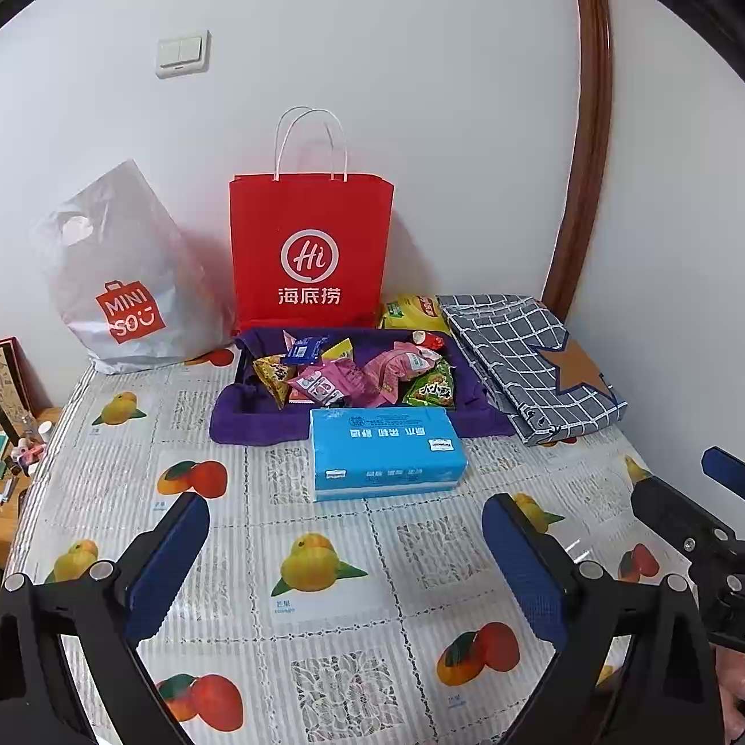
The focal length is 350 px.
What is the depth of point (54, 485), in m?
0.315
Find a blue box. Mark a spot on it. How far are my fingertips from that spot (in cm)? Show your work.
Where the fingertips would meet: pixel (345, 490), depth: about 13.1 cm
Blue box: pixel (388, 451), depth: about 33.8 cm
Ahead = object depth - fingertip depth = 33.8 - 13.1 = 20.7 cm
Right of the fingertips: about 4.1 cm
Down from the fingertips: about 1.7 cm
Straight-line distance = sqrt(ahead^2 + right^2 + down^2) = sqrt(20.7^2 + 4.1^2 + 1.7^2) = 21.2 cm
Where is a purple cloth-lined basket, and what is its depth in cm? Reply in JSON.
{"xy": [244, 415], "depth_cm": 38.9}
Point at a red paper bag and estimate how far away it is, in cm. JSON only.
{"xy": [309, 236], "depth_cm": 46.3}
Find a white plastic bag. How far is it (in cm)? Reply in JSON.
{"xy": [127, 285], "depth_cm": 39.5}
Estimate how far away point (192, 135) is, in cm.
41.2
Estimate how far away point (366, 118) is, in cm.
45.2
